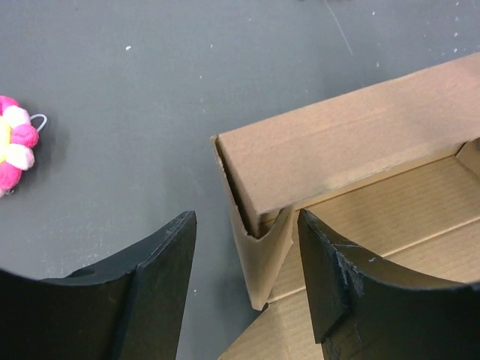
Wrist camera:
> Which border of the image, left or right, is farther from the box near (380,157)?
left
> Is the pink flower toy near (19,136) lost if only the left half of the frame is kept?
no
